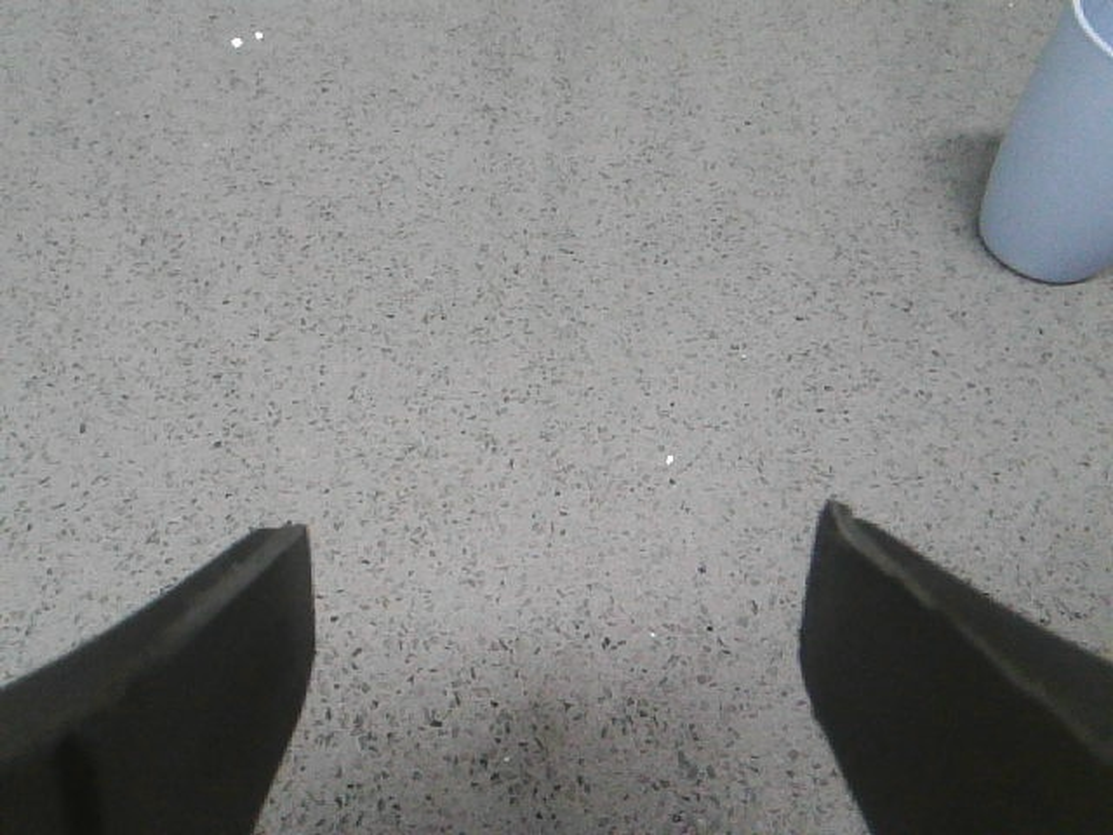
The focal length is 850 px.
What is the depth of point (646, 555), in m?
0.287
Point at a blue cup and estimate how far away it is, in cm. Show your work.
Location: (1046, 225)
Endpoints: (1046, 47), (1046, 280)
Apparent span = 280 - 47 = 233 px
Actual span ~ 9.4 cm
Depth = focal length * actual span / apparent span = 850 * 9.4 / 233 = 34.3 cm
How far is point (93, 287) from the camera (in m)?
0.341
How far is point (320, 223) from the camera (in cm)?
36.5
